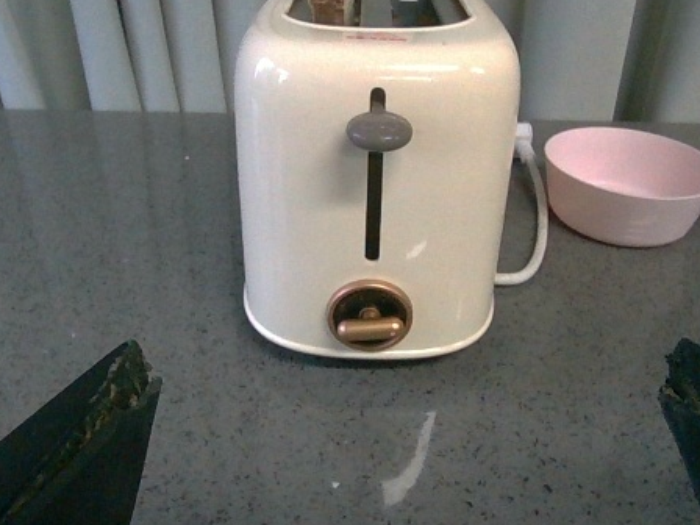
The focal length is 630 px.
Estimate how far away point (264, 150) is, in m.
0.256
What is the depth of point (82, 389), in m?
0.083
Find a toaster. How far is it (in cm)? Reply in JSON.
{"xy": [375, 124], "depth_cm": 22.2}
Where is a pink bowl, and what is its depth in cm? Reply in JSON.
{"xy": [649, 169], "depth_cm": 46.9}
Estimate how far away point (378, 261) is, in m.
0.271
